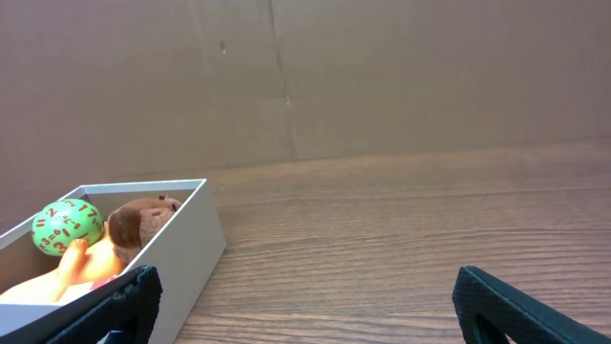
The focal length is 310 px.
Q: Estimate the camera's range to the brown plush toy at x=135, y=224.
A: about 307 millimeters
